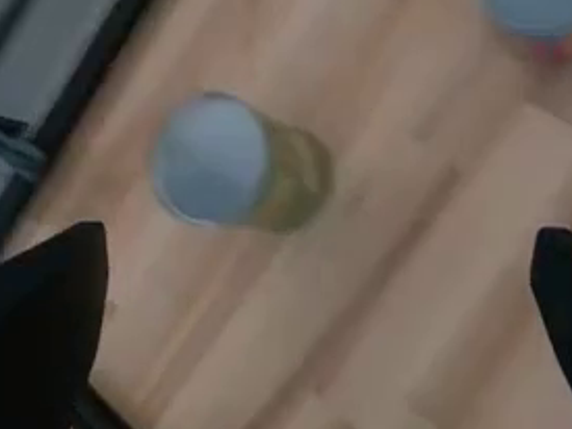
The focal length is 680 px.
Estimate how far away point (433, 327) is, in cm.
37.5
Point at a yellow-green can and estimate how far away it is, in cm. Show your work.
Pixel: (227, 165)
Opposite edges: (215, 223), (268, 114)
Apparent span = √((268 − 215)² + (223 − 114)²) = 121 px
Actual span ≈ 5.9 cm
Distance = focal length × actual span / apparent span = 680 × 5.9 / 121 = 33.2 cm
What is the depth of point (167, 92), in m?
0.469
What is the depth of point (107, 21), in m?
0.483
